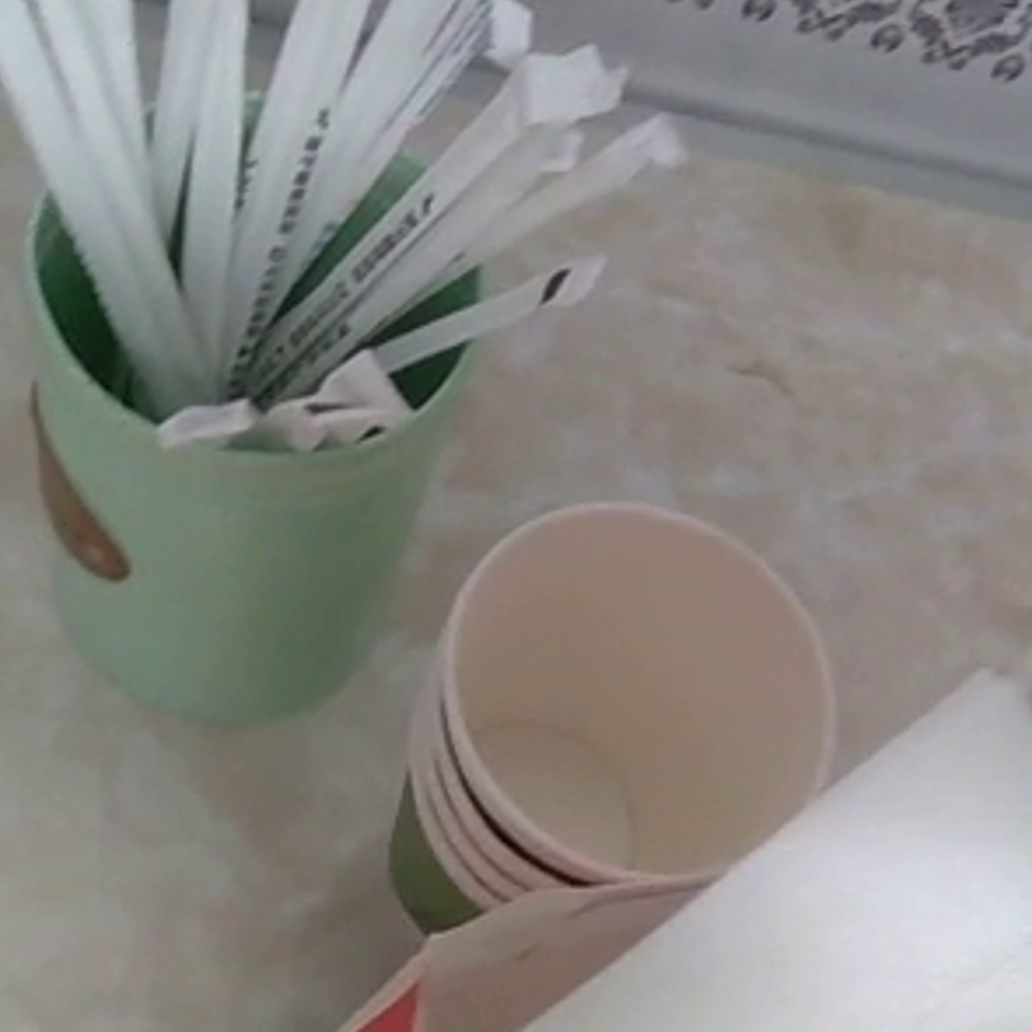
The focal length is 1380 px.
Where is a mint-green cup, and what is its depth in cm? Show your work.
Location: (222, 575)
Edges: (36, 432), (399, 561)
Size in pixels = √((399 − 36)² + (561 − 432)²) = 385 px
Real size ≈ 9.9 cm
Distance = focal length × real size ÷ size in pixels = 1380 × 9.9 ÷ 385 = 35.5 cm
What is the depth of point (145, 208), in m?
0.32
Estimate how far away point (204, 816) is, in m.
0.41
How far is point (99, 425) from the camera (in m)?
0.30
